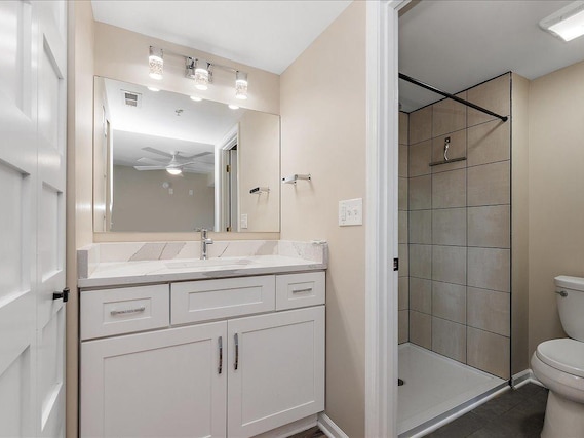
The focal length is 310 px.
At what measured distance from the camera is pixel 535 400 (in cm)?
192

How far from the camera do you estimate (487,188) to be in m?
2.25

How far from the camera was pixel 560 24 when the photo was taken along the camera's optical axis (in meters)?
1.58

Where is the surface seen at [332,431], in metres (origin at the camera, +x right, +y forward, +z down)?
(0.21, 1.60, 1.11)

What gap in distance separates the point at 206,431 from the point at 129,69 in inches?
78.3

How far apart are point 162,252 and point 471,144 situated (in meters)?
2.39

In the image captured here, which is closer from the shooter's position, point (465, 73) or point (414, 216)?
point (465, 73)

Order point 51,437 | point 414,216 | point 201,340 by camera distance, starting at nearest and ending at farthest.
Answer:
point 51,437 < point 201,340 < point 414,216

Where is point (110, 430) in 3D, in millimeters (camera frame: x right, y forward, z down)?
(-709, 1237, 829)

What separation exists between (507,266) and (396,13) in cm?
181

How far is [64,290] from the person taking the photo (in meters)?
1.05

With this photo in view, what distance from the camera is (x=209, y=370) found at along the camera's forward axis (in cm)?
140

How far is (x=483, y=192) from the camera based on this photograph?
2.27 meters

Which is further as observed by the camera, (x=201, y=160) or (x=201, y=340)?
(x=201, y=160)

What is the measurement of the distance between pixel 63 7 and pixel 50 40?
0.31 m

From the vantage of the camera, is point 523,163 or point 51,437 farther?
point 523,163

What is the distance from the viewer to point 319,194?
1.79m

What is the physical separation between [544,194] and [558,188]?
3.6 inches

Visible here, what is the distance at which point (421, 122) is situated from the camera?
2.80m

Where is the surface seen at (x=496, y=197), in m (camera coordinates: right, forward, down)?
(1.50, 2.19, -0.16)

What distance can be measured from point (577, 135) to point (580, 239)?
0.69m

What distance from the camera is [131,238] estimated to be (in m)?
1.89

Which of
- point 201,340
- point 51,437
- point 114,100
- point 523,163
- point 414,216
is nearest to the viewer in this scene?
point 51,437
